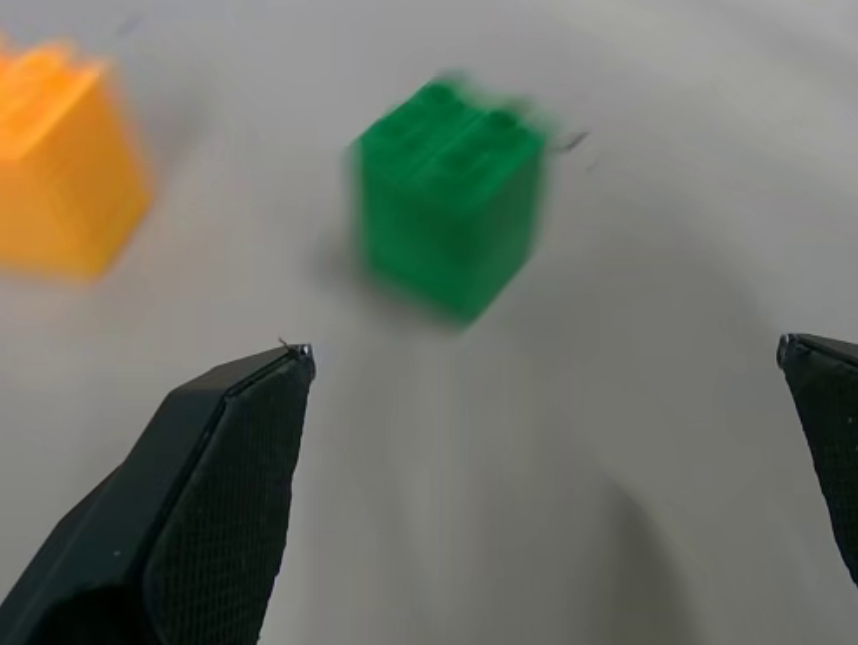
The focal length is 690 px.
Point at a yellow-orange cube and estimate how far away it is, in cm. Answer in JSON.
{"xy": [33, 155], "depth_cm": 13.7}
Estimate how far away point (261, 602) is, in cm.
7.7
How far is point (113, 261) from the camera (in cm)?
17.0
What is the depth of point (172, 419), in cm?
7.1
